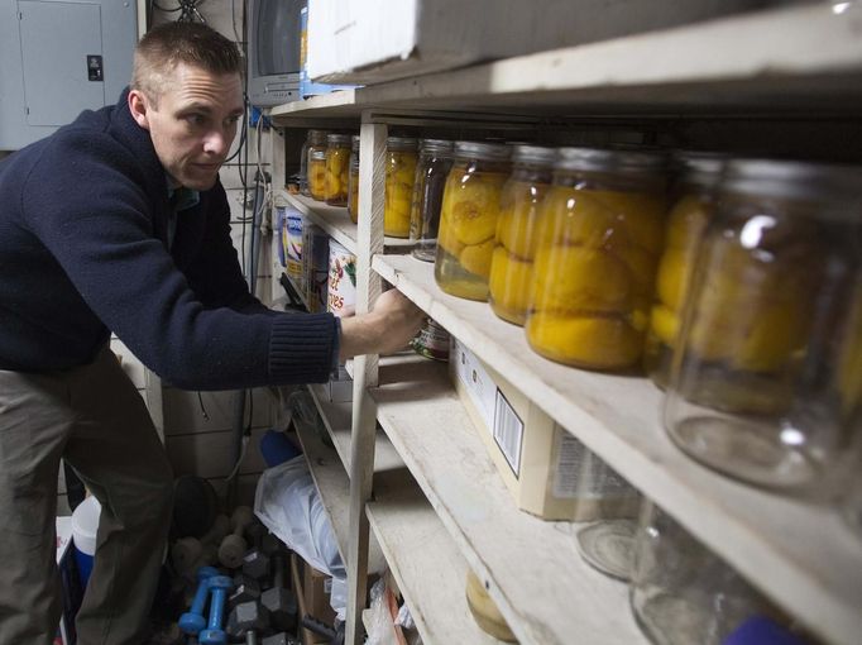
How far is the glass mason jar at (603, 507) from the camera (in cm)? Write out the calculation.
Opposite edges: (586, 449), (627, 581)
True size ≈ 15.2 cm
Size in the image = √((627 − 586)² + (581 − 449)²) = 138 px
Focal length ≈ 610 px
Distance from the camera = focal length × true size / size in the image = 610 × 15.2 / 138 = 67.2 cm
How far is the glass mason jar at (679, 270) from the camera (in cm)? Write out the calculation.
Opposite edges: (704, 157), (648, 376)
True size ≈ 17.1 cm
Size in the image = √((704 − 648)² + (376 − 157)²) = 226 px
Distance from the camera = focal length × true size / size in the image = 610 × 17.1 / 226 = 46.2 cm
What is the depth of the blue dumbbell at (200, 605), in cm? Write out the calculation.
Opposite edges: (214, 567), (186, 634)
True size ≈ 24.8 cm
Size in the image = √((214 − 186)² + (634 − 567)²) = 73 px
Distance from the camera = focal length × true size / size in the image = 610 × 24.8 / 73 = 207.2 cm
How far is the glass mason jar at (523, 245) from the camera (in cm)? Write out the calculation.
Opposite edges: (536, 146), (502, 320)
True size ≈ 17.6 cm
Size in the image = √((536 − 502)² + (320 − 146)²) = 177 px
Distance from the camera = focal length × true size / size in the image = 610 × 17.6 / 177 = 60.7 cm
